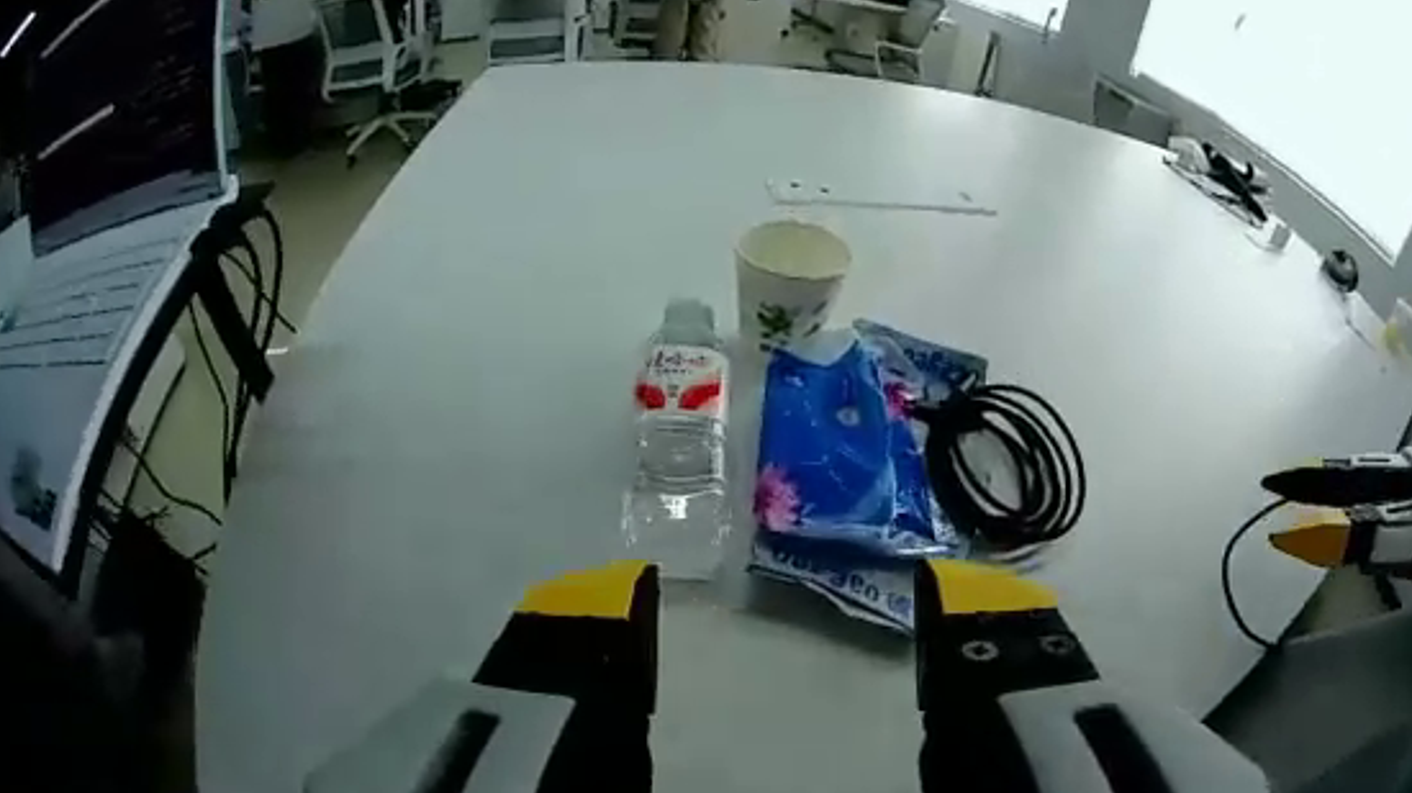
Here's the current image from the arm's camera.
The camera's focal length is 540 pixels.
What length does the paper cup located at (789, 263) have?
A. 3.8 centimeters
B. 18.5 centimeters
C. 8.4 centimeters
=> C. 8.4 centimeters
would the paper cup located at (789, 263) be more than 8 centimeters across
A. No
B. Yes
=> A. No
Please tell me the depth of the paper cup located at (789, 263) as seen from the camera.
A. 16.4 centimeters
B. 7.8 centimeters
C. 34.6 centimeters
=> C. 34.6 centimeters
